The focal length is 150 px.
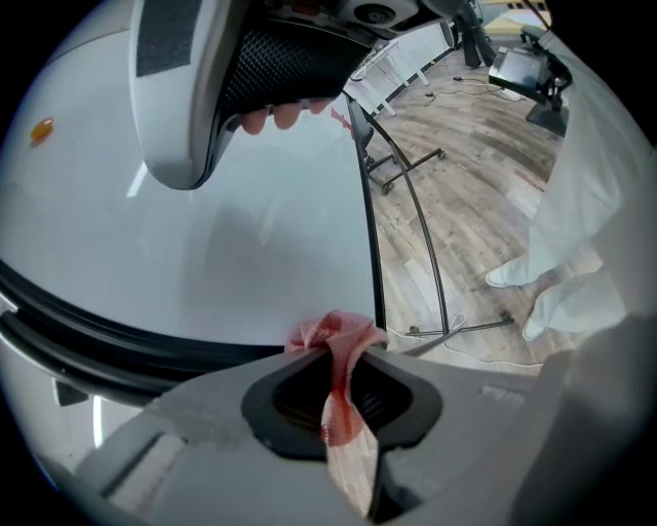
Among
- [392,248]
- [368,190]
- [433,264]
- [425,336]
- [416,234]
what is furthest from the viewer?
[392,248]

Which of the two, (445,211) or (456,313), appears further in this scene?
(445,211)

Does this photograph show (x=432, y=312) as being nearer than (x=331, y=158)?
No

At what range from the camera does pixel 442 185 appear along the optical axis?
868 mm

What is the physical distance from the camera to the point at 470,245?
2.252ft

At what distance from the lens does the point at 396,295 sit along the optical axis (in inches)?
40.51

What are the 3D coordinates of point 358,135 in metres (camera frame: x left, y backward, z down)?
(-0.072, -0.347, -0.355)

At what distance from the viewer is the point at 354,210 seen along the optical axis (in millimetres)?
234

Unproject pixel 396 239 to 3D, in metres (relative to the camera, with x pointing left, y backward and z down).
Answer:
(-0.495, -1.131, -0.193)

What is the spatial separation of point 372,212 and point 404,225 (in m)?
0.979

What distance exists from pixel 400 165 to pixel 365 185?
0.794 m

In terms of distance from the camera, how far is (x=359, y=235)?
22.1 cm

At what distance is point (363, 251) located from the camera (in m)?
0.216

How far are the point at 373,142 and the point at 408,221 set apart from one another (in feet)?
4.268

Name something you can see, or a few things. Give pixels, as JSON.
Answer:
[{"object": "pink cloth", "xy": [331, 334]}]

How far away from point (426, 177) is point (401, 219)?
385mm

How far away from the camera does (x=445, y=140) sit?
2.817 ft

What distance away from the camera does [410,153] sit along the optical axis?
1.132 metres
